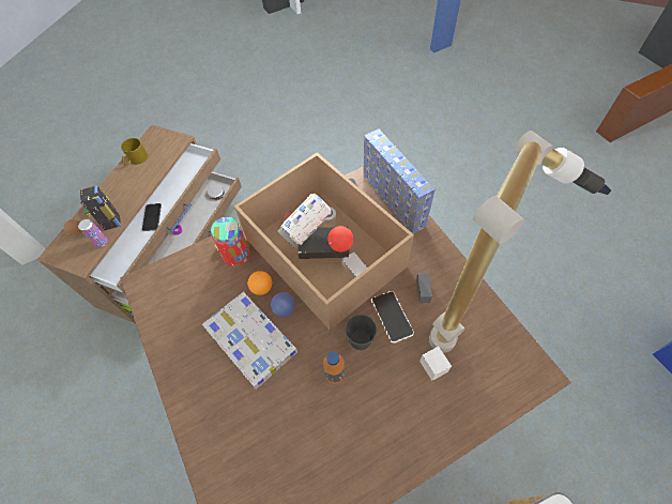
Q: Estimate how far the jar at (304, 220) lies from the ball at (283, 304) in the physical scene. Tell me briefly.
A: 0.23 m
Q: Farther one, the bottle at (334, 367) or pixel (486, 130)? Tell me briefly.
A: Pixel (486, 130), I'd say.
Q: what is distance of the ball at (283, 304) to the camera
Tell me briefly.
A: It's roughly 1.18 m from the lens.
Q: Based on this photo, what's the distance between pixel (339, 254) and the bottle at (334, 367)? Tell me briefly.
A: Roughly 0.35 m in a straight line.
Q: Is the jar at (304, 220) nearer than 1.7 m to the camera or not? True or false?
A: true
